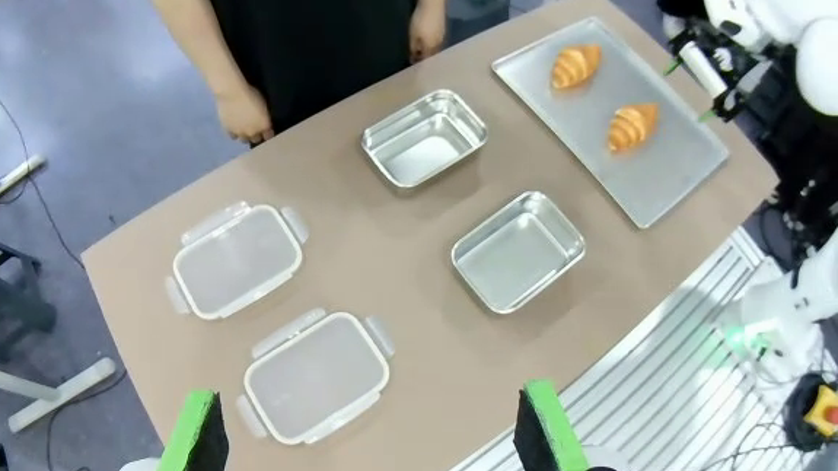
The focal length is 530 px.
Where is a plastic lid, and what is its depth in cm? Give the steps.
Pixel: (249, 255)
Edge pixels: (185, 295), (289, 230)
Span in the image = sqrt((289 - 185)^2 + (295 - 230)^2) = 123 px
True span ≈ 18.9 cm
Distance from the camera = focal length * true span / span in the image = 530 * 18.9 / 123 = 81.4 cm
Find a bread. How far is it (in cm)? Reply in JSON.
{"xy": [577, 61], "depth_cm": 88.5}
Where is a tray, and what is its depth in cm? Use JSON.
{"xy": [652, 178], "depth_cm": 84.2}
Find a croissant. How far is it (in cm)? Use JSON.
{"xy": [636, 121], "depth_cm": 83.2}
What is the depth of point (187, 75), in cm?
206.6
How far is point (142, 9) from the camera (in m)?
2.26
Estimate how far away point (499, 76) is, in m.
0.92
